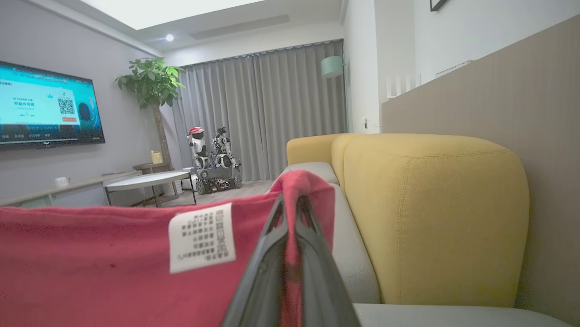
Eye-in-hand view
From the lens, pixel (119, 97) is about 110.8 in away.
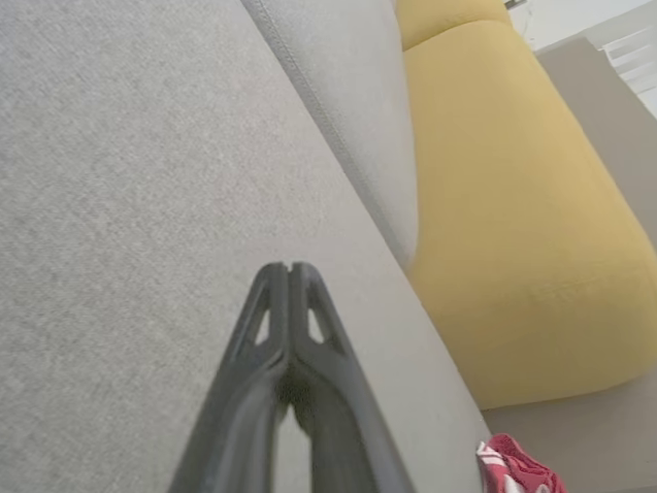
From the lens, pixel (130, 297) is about 7.5 in away.
